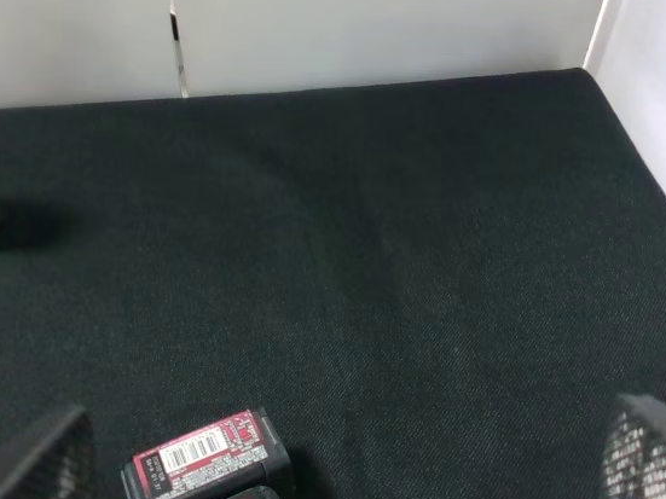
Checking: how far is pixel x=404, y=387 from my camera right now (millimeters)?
Approximately 441 mm
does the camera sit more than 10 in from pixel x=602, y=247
Yes
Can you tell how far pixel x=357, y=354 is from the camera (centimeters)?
Approximately 45.9 cm
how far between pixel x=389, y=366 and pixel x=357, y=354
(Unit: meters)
Approximately 0.022 m
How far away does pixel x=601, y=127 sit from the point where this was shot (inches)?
Approximately 24.9 in
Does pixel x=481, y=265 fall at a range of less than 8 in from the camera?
No
